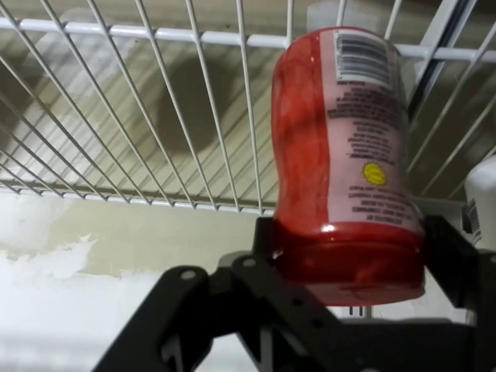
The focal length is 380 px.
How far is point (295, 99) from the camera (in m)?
0.170
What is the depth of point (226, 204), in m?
0.419
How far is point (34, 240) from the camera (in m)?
0.427
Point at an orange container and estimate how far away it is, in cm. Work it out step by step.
Location: (302, 139)
Edges: (276, 167), (404, 165)
Span in the image = √((404 - 276)² + (167 - 165)²) = 128 px
True span ≈ 5.5 cm
Depth = focal length · true span / span in the image = 380 · 5.5 / 128 = 16.3 cm
